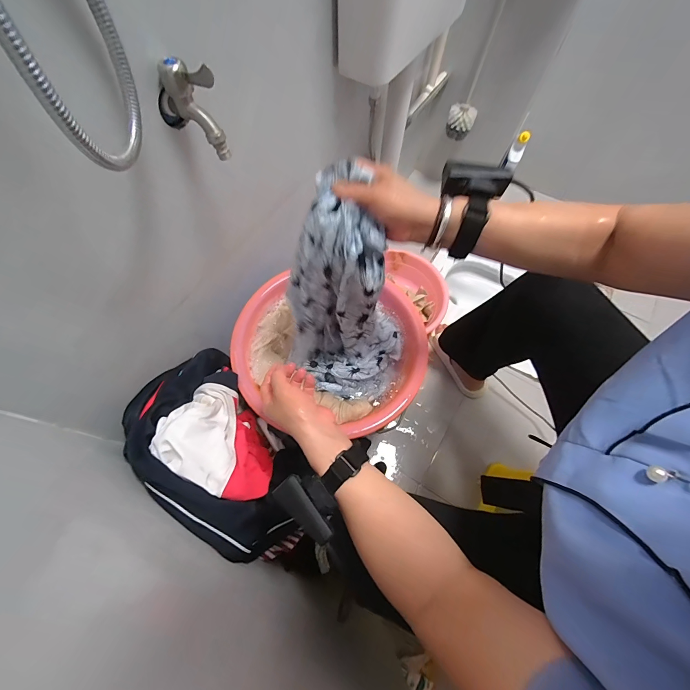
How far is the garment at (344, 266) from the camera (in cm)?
48.6
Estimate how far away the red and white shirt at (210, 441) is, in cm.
49.1
